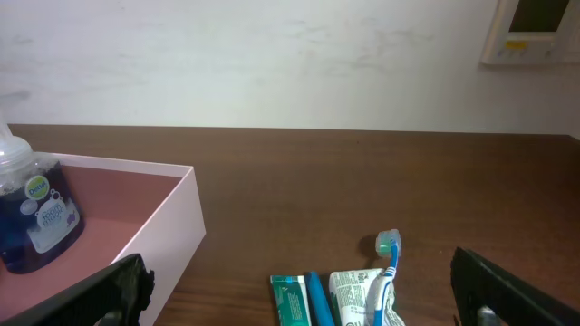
The toothpaste tube at pixel (288, 285) lies ahead of the gripper tips, along the gripper axis, by 13 cm.
From the wrist cam's viewpoint, getting the tool on the toothpaste tube at pixel (288, 285) means going down.
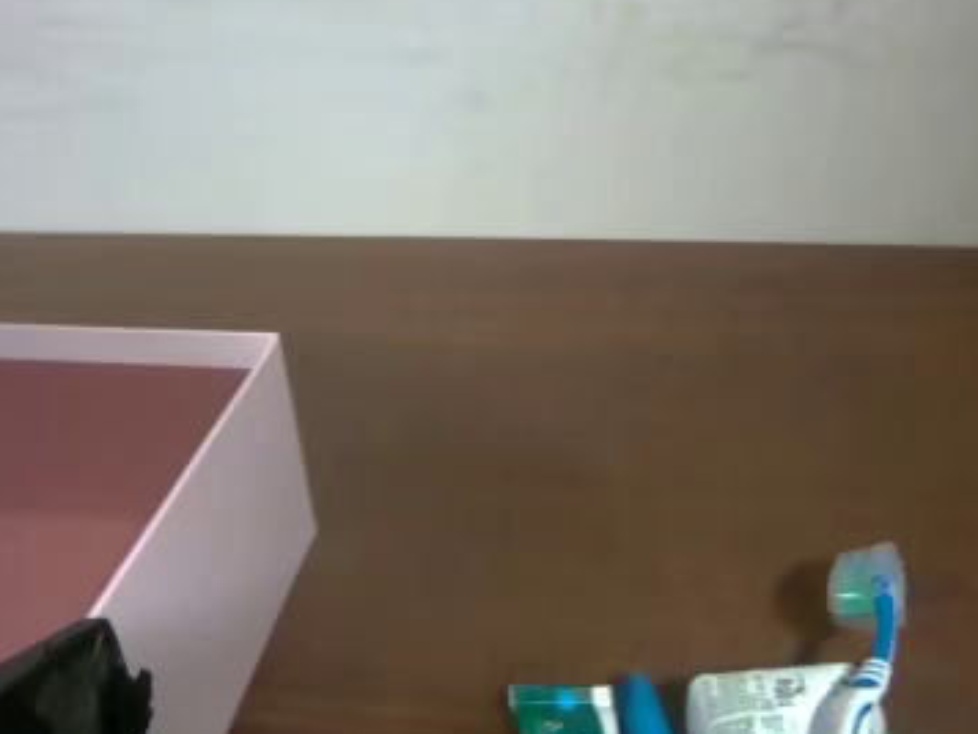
The toothpaste tube at pixel (567, 716) lies ahead of the gripper tips, along the gripper axis, by 13 cm.
From the wrist cam's viewpoint, getting the tool on the toothpaste tube at pixel (567, 716) means going down.
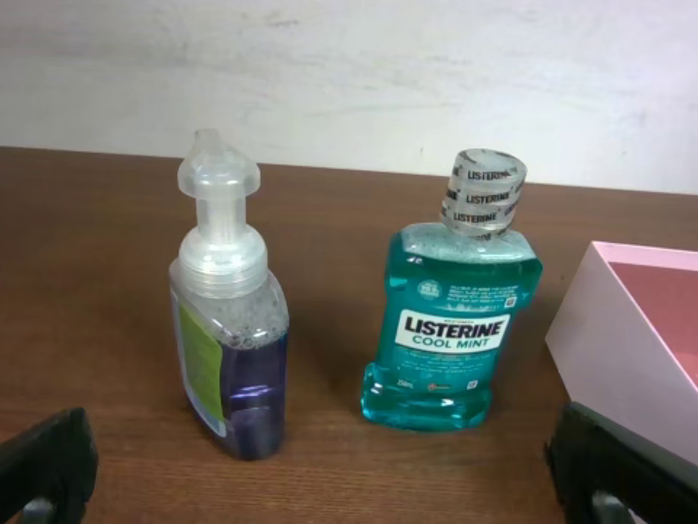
The white cap at pixel (224, 252) lies ahead of the gripper tips, along the gripper axis, by 12 cm.
